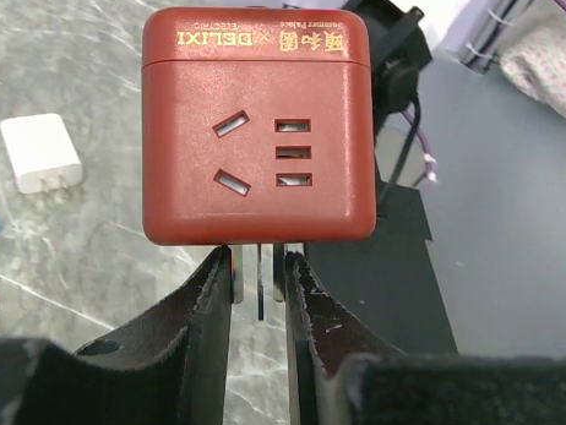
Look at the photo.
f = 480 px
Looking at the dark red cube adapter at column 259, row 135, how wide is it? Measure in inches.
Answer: Looks like 2.1in.
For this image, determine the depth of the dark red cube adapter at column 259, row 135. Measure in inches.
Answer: Approximately 4.3in.
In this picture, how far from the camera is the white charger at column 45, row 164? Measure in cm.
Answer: It's 35.0cm away.
